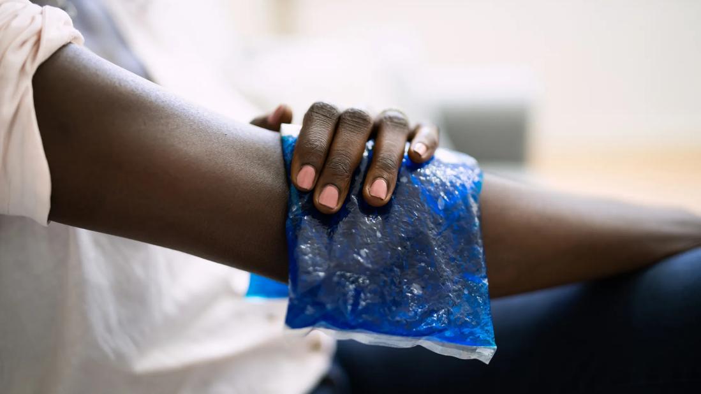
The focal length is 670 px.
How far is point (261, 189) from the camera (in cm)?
41.2
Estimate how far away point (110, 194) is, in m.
0.385
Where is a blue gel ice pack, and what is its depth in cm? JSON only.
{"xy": [395, 259], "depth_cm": 42.2}
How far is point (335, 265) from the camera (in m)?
0.404
